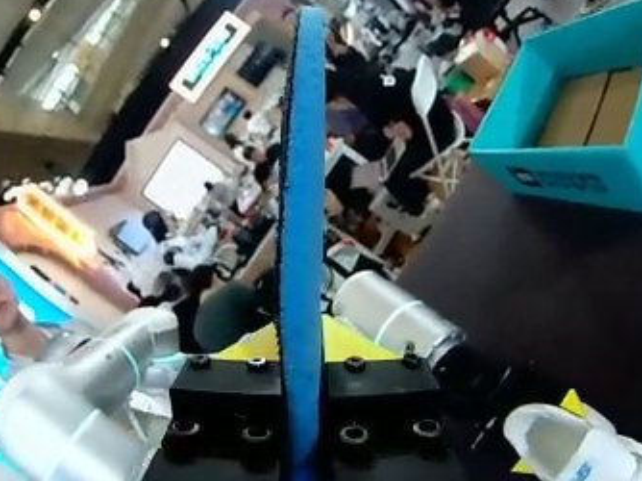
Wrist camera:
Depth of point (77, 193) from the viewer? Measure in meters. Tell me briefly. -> 6.02 metres from the camera.
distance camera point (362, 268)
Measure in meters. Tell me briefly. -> The depth is 1.60 metres.
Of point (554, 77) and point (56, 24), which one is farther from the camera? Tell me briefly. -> Point (56, 24) is more distant.
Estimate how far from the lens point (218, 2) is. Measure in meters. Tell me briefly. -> Close to 5.93 metres.
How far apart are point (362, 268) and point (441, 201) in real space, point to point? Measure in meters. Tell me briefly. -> My estimate is 0.88 metres.
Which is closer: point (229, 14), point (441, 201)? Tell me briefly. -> Point (441, 201) is the nearer one.
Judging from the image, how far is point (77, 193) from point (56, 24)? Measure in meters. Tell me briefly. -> My estimate is 2.87 metres.
